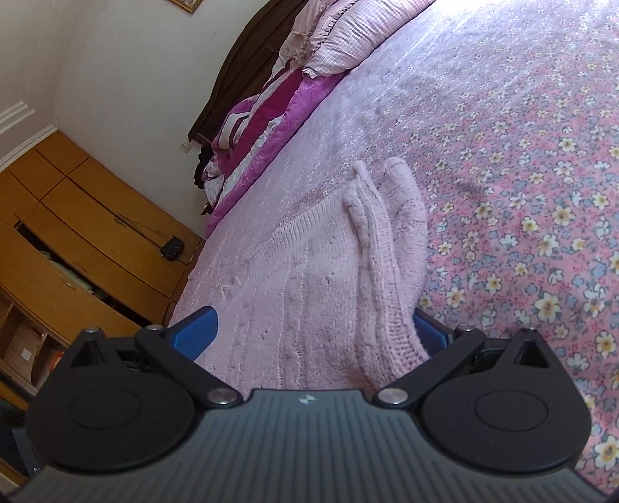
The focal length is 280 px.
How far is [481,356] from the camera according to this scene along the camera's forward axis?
0.243ft

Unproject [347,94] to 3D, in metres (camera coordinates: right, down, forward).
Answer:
(0.103, -0.396, 0.700)

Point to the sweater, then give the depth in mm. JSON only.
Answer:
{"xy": [301, 293], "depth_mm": 217}

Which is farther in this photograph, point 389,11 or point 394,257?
point 389,11

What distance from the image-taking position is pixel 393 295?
0.137 metres

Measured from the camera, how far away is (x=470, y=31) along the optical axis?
0.297 m

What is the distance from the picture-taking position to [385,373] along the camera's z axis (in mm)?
104

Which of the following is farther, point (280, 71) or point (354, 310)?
point (280, 71)

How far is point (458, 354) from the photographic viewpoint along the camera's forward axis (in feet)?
0.230

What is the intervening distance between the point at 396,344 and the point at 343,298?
55 millimetres

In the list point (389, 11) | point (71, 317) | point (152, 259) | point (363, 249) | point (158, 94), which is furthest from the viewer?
point (152, 259)

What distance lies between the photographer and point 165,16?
1.445m

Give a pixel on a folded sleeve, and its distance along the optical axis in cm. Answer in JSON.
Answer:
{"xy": [387, 271], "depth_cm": 15.2}

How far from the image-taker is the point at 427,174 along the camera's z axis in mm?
199

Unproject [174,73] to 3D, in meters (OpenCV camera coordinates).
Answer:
(-1.029, -1.291, 1.763)

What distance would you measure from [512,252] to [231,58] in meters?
2.075

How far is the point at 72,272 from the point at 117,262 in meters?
0.429

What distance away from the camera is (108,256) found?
1.980 meters

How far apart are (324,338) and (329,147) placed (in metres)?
0.406
